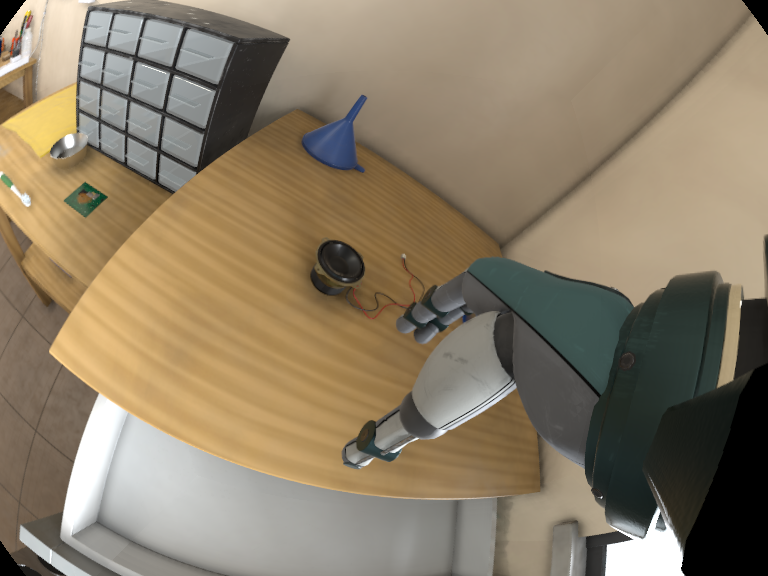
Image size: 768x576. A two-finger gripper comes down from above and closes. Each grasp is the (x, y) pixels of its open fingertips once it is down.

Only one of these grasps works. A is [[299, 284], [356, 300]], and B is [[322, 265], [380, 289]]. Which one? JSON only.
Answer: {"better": "A", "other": "finger_hits_object"}

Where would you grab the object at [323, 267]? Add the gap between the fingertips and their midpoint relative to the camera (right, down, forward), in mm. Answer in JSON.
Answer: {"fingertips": [[303, 253], [358, 293]], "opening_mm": 75, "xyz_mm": [-58, -16, 299]}

